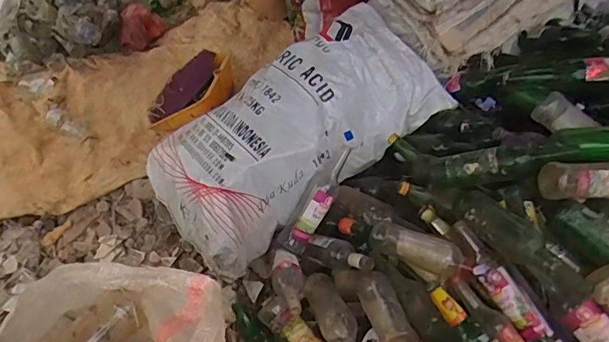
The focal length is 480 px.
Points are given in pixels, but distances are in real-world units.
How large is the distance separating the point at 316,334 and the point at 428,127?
576mm

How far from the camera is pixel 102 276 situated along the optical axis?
0.506 metres

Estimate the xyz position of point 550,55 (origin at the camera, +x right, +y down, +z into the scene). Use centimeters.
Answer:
(62.1, -29.0, 126.9)

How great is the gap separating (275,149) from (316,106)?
145 mm

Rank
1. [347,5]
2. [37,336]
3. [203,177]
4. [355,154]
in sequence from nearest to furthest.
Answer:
[37,336]
[203,177]
[355,154]
[347,5]

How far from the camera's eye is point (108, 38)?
1.667 metres

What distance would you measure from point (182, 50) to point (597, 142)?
1252 mm

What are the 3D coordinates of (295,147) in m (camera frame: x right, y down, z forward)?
(-0.021, -0.051, 1.082)

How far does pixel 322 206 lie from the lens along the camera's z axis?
1.092m

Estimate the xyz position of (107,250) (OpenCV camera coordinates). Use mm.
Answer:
(-519, 208, 1216)

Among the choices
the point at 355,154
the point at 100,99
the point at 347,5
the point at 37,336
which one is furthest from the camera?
the point at 100,99

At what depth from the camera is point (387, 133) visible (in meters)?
1.179

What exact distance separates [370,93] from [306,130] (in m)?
0.194

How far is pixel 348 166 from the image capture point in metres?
1.203

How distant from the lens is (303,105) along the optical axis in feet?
3.631

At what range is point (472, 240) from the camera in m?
0.949

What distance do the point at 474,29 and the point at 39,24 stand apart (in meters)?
1.361

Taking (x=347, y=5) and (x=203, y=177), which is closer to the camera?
(x=203, y=177)

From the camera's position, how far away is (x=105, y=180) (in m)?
1.319

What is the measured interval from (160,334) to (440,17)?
0.946 meters

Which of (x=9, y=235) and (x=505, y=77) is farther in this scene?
(x=9, y=235)

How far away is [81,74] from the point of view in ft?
5.237

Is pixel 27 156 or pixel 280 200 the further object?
pixel 27 156
